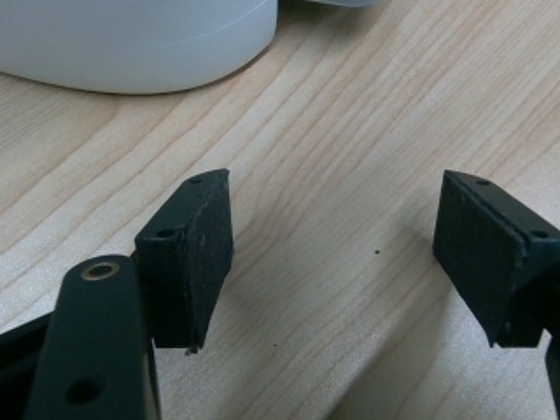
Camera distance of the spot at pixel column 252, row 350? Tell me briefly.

9.5 cm from the camera.

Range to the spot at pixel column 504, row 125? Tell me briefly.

Roughly 12.1 cm from the viewpoint.

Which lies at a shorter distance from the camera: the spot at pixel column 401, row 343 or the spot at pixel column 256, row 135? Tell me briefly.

The closer one is the spot at pixel column 401, row 343.

